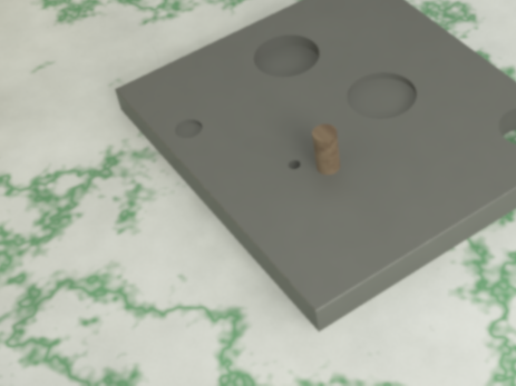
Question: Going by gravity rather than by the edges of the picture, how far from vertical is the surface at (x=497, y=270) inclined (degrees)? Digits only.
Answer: 90

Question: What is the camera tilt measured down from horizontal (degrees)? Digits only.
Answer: 46

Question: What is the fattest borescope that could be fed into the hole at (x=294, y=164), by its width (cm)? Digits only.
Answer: 0.7

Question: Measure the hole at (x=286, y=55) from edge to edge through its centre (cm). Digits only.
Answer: 3.9

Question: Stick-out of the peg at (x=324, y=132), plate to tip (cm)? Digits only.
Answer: 2.5

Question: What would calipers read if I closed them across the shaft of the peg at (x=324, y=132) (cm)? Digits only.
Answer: 1.3

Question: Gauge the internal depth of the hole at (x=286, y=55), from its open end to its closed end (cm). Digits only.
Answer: 0.8

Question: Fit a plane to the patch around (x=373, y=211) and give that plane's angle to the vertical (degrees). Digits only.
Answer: 90

